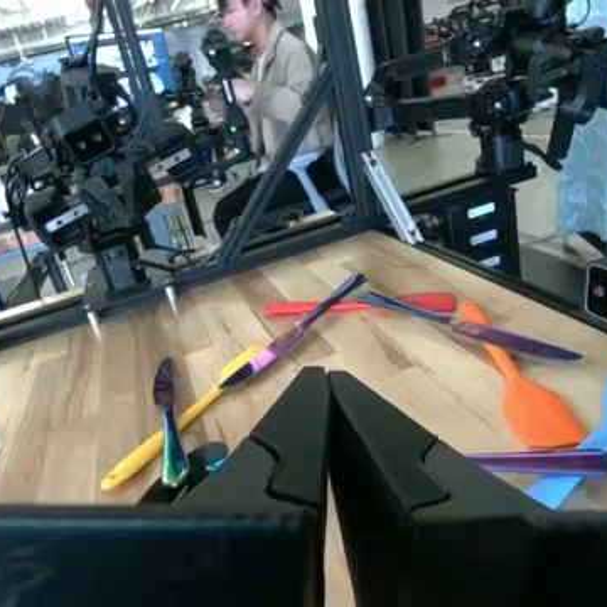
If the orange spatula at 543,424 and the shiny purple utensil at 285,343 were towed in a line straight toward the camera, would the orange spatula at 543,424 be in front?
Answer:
yes
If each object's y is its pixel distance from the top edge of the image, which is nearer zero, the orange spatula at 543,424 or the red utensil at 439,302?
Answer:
the red utensil
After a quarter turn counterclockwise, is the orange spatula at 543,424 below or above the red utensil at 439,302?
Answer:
above
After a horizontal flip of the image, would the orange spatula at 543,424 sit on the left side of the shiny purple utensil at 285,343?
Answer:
yes
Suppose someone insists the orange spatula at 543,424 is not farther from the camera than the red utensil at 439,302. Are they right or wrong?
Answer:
right
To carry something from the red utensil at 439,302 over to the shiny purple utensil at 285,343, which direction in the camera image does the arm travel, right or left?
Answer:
left
